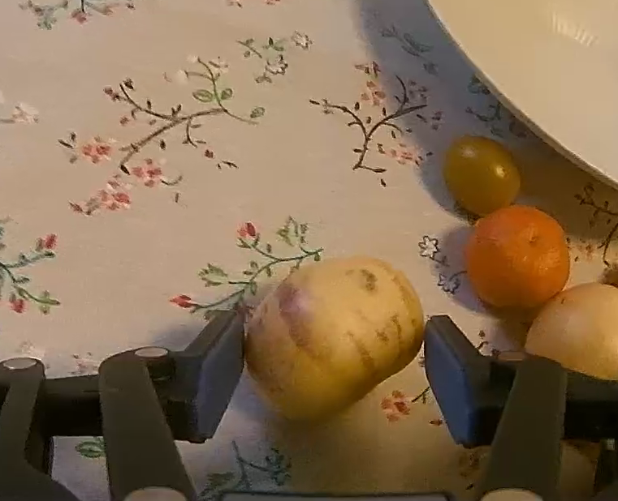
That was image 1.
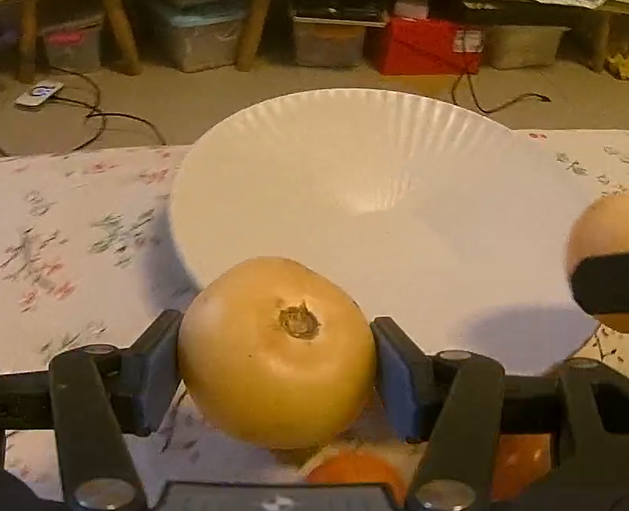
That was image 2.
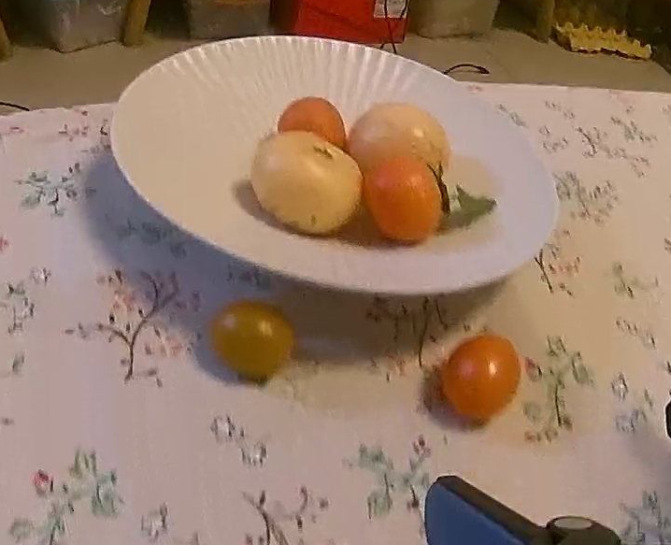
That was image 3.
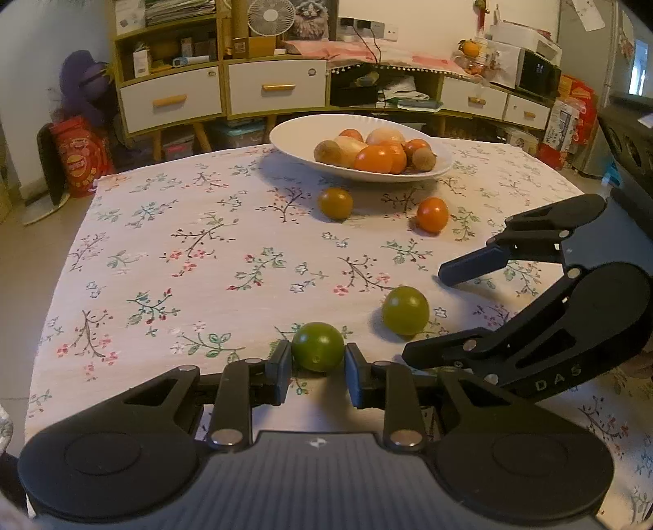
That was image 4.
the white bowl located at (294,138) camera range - 0.337 meters
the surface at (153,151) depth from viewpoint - 0.973 meters
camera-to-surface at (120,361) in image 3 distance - 0.254 meters
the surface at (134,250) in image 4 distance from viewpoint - 0.225 meters
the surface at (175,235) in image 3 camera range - 0.309 meters
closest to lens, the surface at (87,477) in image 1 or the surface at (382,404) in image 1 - the surface at (87,477) in image 1
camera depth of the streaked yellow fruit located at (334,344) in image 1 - 0.134 meters
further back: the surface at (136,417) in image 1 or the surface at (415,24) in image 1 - the surface at (415,24) in image 1
